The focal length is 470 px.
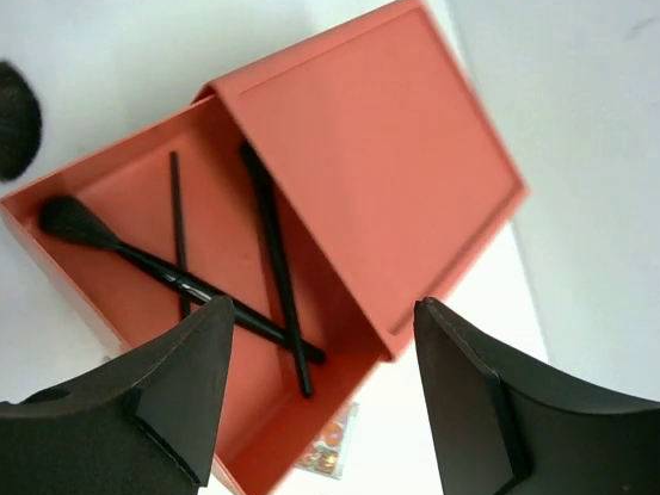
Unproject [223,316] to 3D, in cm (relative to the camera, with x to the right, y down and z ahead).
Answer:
(-3.1, 2.0, 13.6)

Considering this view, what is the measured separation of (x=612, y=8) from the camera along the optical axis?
1.558ft

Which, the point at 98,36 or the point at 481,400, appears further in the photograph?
the point at 98,36

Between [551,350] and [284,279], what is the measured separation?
0.44 metres

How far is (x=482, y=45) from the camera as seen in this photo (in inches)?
23.54

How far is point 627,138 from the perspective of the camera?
1.600 feet

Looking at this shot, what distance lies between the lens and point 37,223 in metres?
0.24

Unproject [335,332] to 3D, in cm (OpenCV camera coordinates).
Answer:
(0.4, 5.9, 32.8)

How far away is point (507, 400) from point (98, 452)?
0.06 m

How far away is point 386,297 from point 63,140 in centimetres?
25.0

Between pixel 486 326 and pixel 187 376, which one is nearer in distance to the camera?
pixel 187 376

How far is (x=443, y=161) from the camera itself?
0.33 m

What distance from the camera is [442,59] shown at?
355mm

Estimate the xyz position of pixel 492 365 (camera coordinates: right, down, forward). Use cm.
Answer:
(3.1, 2.3, 9.0)

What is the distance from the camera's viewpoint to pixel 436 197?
321 mm

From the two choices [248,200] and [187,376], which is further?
[248,200]

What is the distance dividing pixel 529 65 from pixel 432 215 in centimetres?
35.4

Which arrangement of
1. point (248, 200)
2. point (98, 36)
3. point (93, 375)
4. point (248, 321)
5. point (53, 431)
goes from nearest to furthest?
1. point (53, 431)
2. point (93, 375)
3. point (248, 321)
4. point (248, 200)
5. point (98, 36)

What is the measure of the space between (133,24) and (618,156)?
19.39 inches

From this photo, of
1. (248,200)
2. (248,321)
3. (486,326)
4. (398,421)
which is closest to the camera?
(248,321)

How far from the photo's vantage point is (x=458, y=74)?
35.9cm

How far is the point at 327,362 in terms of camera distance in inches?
12.50

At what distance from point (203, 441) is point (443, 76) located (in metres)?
0.32
